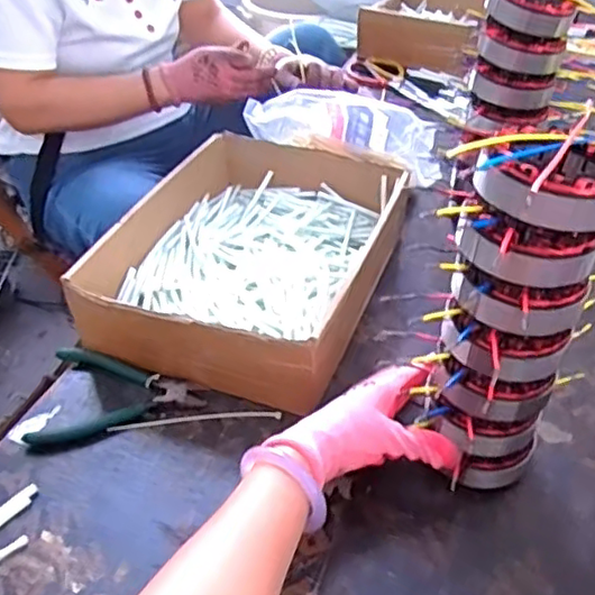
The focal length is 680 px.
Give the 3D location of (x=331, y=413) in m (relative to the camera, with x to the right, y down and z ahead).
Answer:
(0.025, 0.085, 0.494)

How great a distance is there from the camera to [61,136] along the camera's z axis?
1038 mm

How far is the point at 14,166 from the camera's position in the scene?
3.587 feet

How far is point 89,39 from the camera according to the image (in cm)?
96.5

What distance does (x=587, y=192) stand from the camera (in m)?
0.375

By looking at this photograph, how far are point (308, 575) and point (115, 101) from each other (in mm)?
777

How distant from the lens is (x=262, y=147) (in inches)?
31.32

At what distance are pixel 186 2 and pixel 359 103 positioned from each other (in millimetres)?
468

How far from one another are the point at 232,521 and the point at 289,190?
479 mm

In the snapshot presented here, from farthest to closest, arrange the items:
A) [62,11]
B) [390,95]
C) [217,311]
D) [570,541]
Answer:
[390,95] → [62,11] → [217,311] → [570,541]

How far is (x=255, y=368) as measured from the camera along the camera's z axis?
578 millimetres

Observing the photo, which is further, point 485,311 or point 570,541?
point 570,541

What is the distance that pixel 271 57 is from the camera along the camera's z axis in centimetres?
108.1

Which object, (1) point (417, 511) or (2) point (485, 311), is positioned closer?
(2) point (485, 311)

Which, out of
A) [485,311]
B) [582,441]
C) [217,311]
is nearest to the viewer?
[485,311]

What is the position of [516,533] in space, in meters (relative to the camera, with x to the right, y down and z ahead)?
(0.166, 0.178, 0.508)

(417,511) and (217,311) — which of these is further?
(217,311)

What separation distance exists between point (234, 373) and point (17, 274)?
1.132m

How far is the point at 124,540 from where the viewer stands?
1.656ft

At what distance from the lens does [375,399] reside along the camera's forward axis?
0.510 metres

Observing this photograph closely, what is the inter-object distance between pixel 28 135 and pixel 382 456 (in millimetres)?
801

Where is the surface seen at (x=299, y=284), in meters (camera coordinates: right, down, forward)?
(0.002, -0.013, 0.672)

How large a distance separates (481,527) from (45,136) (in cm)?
84.2
